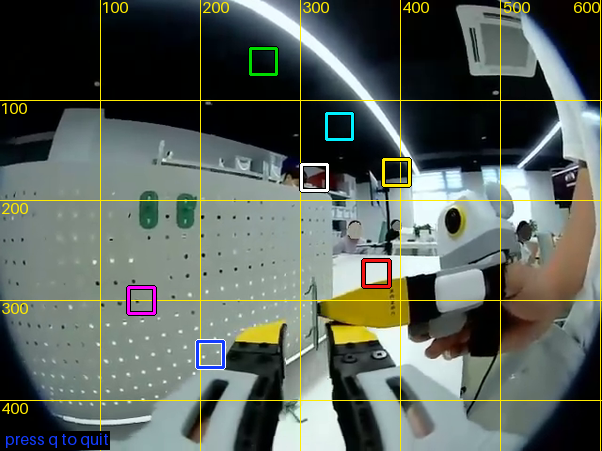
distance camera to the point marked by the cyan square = 301 cm.
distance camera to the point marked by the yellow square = 511 cm.
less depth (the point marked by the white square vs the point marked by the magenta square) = The point marked by the magenta square.
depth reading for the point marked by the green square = 154 cm.
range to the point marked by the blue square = 23 cm.
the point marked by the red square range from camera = 118 cm.
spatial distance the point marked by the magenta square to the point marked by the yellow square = 595 cm.
